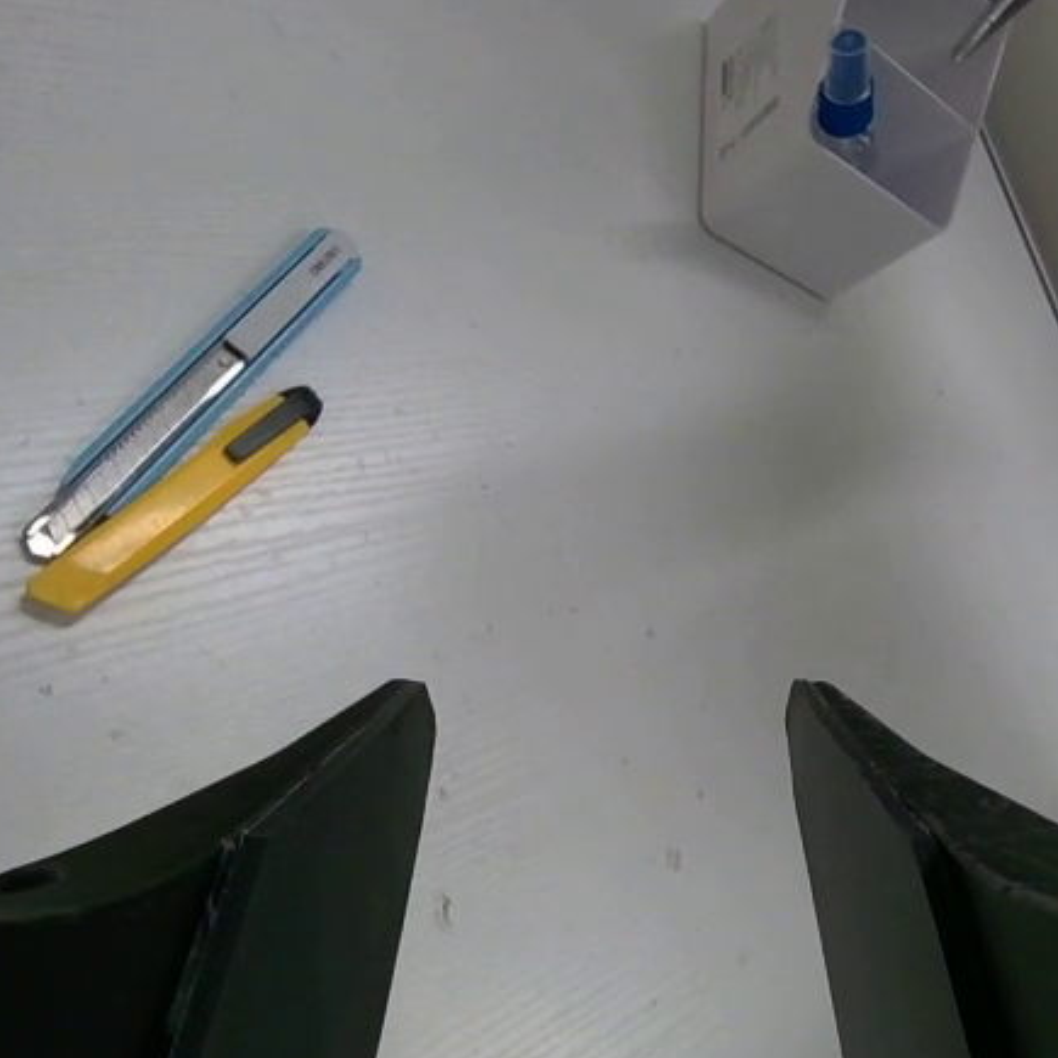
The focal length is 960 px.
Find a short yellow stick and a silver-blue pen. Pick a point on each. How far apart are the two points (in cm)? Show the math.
Short yellow stick: at (171, 502), depth ≈ 26.3 cm
Silver-blue pen: at (188, 395), depth ≈ 27.8 cm
Offset across the image ≈ 3.3 cm
Depth offset = 27.8 − 26.3 = 1.5 cm
Total distance = √(offset across the image² + depth offset²) = √(3.3² + 1.5²) = 3.6 cm
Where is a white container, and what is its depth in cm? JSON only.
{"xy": [811, 210], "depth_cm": 42.9}
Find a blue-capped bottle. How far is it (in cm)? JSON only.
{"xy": [845, 81], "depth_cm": 37.6}
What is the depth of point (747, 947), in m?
0.349
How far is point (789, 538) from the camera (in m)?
0.424
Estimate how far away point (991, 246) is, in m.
0.625
